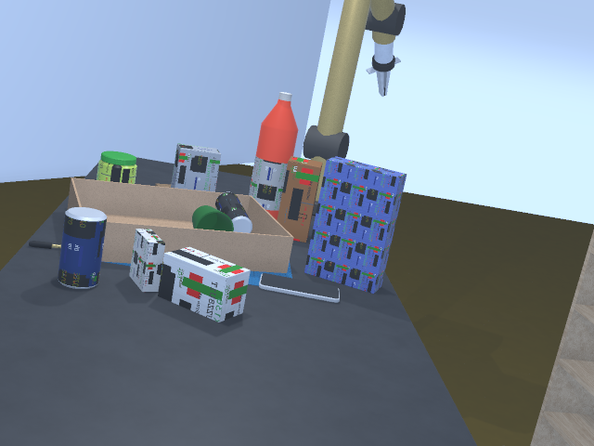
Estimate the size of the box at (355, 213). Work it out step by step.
Real size ≈ 23.9 cm
Edges: (340, 283), (367, 164)
Apparent size = √((367 − 340)² + (283 − 164)²) = 122 px
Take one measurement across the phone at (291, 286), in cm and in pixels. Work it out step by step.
Real size ≈ 15.0 cm
Edges: (259, 280), (339, 295)
Apparent size = √((339 − 259)² + (295 − 280)²) = 81 px
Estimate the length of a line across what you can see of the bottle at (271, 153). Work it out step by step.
Real size ≈ 7.8 cm
Edges: (257, 151), (289, 157)
Apparent size = √((289 − 257)² + (157 − 151)²) = 33 px
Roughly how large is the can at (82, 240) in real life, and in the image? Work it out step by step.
Real size ≈ 13.2 cm
Edges: (76, 288), (87, 207)
Apparent size = √((87 − 76)² + (288 − 207)²) = 82 px
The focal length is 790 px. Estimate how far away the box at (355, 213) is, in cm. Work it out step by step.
Depth = focal length × real size ÷ apparent size = 790 × 23.9 ÷ 122 = 154.8 cm
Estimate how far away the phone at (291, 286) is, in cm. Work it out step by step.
Depth = focal length × real size ÷ apparent size = 790 × 15.0 ÷ 81 = 146.3 cm
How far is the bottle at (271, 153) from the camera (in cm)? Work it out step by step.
Depth = focal length × real size ÷ apparent size = 790 × 7.8 ÷ 33 = 186.7 cm
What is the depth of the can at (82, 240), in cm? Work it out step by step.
Depth = focal length × real size ÷ apparent size = 790 × 13.2 ÷ 82 = 127.2 cm
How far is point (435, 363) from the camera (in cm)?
306.4
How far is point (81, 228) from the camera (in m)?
1.252
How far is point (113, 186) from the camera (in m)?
1.691
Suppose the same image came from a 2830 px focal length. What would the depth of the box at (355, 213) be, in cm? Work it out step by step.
Depth = focal length × real size ÷ apparent size = 2830 × 23.9 ÷ 122 = 554.4 cm
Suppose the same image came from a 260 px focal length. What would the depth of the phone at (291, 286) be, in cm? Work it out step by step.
Depth = focal length × real size ÷ apparent size = 260 × 15.0 ÷ 81 = 48.1 cm
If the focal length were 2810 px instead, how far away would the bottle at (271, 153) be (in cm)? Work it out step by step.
Depth = focal length × real size ÷ apparent size = 2810 × 7.8 ÷ 33 = 664.2 cm
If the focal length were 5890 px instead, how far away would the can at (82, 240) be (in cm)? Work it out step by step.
Depth = focal length × real size ÷ apparent size = 5890 × 13.2 ÷ 82 = 948.1 cm
